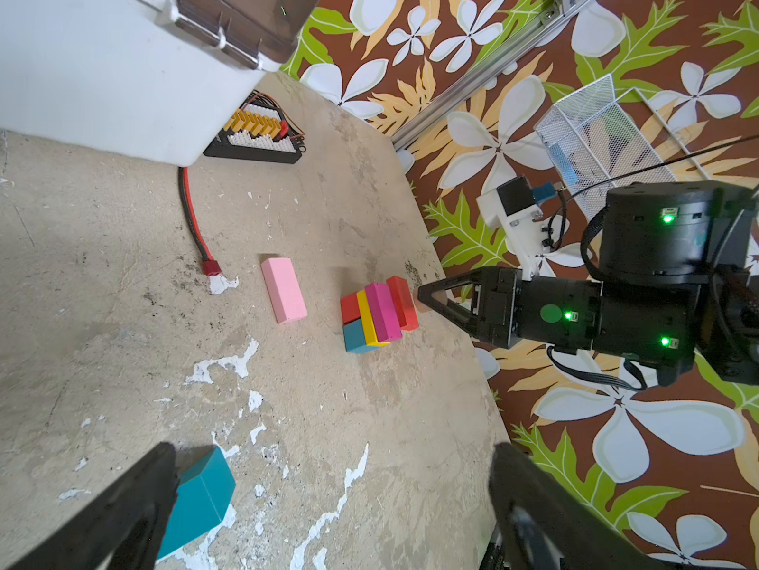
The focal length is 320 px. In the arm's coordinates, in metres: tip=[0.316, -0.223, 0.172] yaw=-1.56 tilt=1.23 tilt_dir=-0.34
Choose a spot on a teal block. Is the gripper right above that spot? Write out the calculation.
Teal block: pixel (208, 481)
Where the gripper would land: (136, 497)
Offset right in the picture ≈ 0.030 m
Offset up in the picture ≈ 0.008 m
Picture right, in the arm's axes = (cos(yaw), sin(yaw)) = (cos(-1.56), sin(-1.56)) = (0.011, -1.000)
Picture up, in the arm's axes = (-sin(yaw), cos(yaw)) = (1.000, 0.011)
Move = offset right · picture right + offset up · picture up = 0.030 · (0.011, -1.000) + 0.008 · (1.000, 0.011) = (0.008, -0.030) m
Target = tip + move = (0.316, -0.223) + (0.008, -0.030) = (0.324, -0.253) m
Length of the move = √(0.008² + (-0.030)²) = 0.031 m
Lined up (within 0.02 m)? 0.031 ≥ 0.02, so no
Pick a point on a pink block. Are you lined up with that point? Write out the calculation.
Pink block: pixel (280, 278)
Where the gripper would land: (136, 497)
Offset right in the picture ≈ 0.069 m
Offset up in the picture ≈ 0.172 m
Picture right, in the arm's axes = (cos(yaw), sin(yaw)) = (cos(-1.56), sin(-1.56)) = (0.011, -1.000)
Picture up, in the arm's axes = (-sin(yaw), cos(yaw)) = (1.000, 0.011)
Move = offset right · picture right + offset up · picture up = 0.069 · (0.011, -1.000) + 0.172 · (1.000, 0.011) = (0.173, -0.067) m
Target = tip + move = (0.316, -0.223) + (0.173, -0.067) = (0.489, -0.290) m
Length of the move = √(0.173² + (-0.067)²) = 0.186 m
Lined up (within 0.02 m)? 0.186 ≥ 0.02, so no
